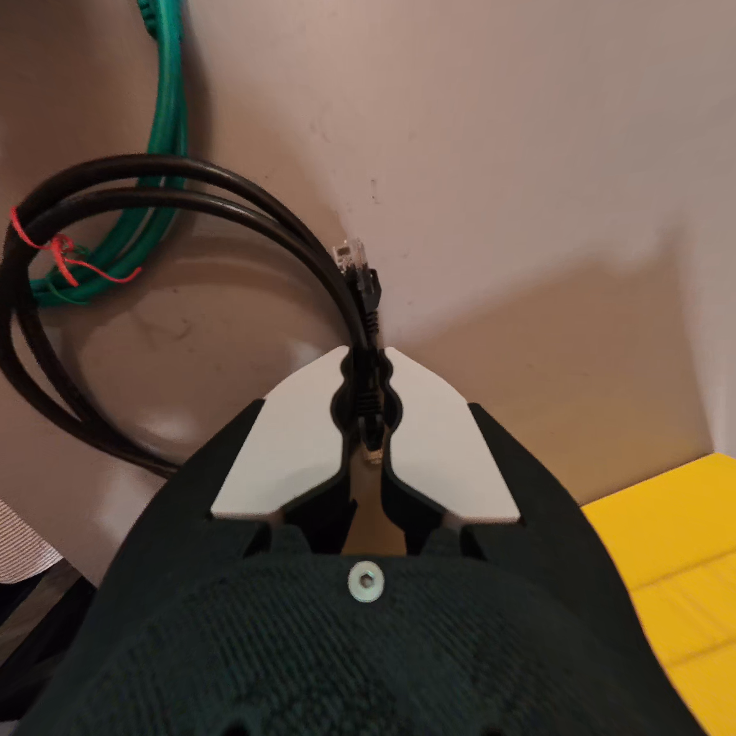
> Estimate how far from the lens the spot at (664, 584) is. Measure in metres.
0.134 m
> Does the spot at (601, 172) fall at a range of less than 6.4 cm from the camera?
no
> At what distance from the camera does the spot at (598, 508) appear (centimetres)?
17.9 cm
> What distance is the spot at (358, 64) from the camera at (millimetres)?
116 mm
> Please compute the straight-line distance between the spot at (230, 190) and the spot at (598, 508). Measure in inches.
9.5 in
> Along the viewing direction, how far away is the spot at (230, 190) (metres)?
0.105 m
